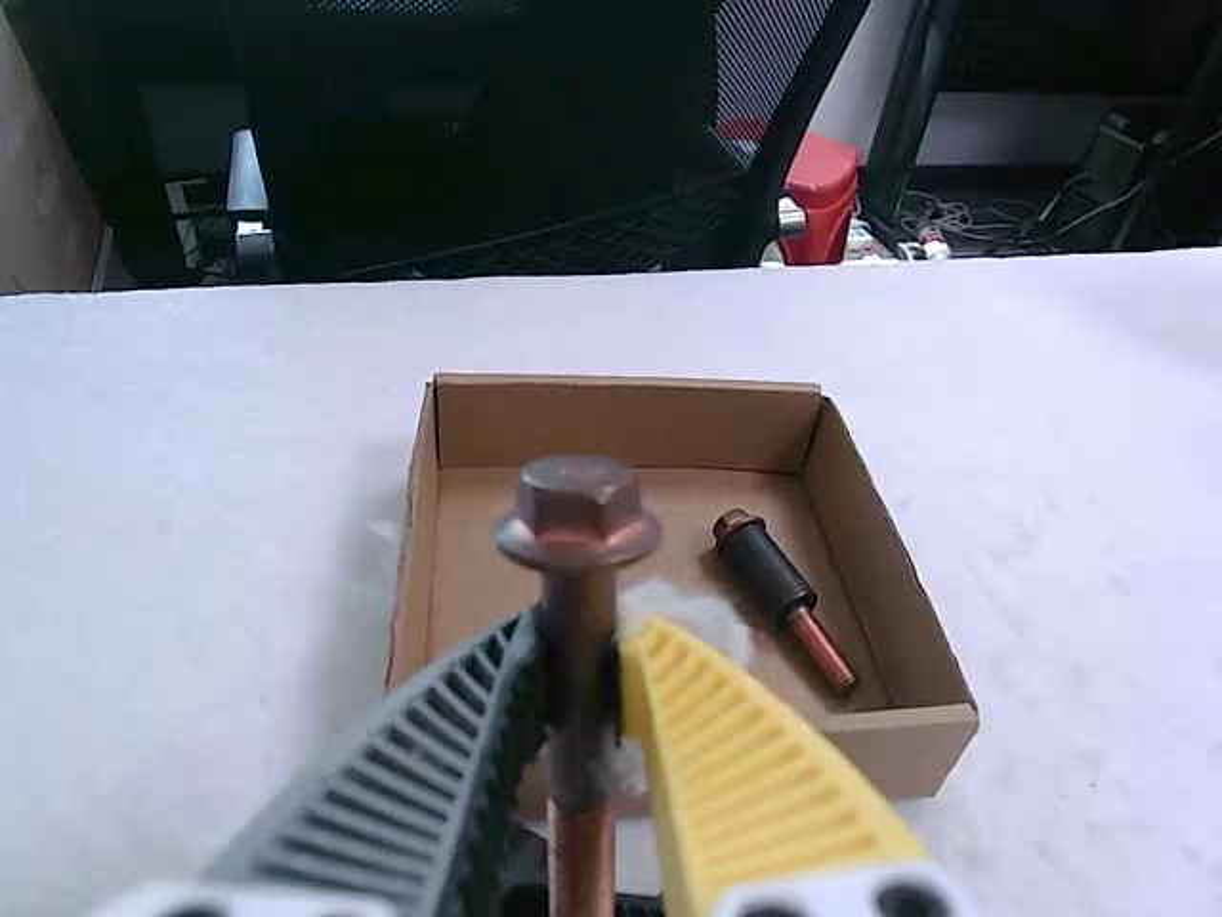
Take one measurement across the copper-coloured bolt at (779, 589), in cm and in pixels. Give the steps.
Real span ≈ 7.8 cm
Edges: (723, 514), (853, 688)
Span in the image = √((853 - 723)² + (688 - 514)²) = 217 px
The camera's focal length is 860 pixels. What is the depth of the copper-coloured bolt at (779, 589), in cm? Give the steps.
Depth = focal length × real span / span in the image = 860 × 7.8 / 217 = 30.9 cm
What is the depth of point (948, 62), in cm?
194.0
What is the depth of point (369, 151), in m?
0.68
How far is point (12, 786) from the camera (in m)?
0.24
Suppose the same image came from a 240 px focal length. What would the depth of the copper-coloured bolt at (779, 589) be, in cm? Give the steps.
Depth = focal length × real span / span in the image = 240 × 7.8 / 217 = 8.6 cm
